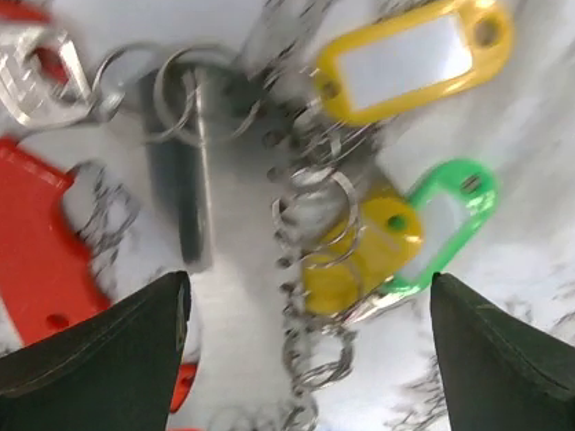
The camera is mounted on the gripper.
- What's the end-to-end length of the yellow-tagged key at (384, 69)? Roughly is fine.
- 0.05 m or so.
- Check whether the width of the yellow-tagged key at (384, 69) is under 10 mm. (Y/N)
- N
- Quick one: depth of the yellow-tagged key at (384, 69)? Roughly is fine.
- The depth is 0.13 m.
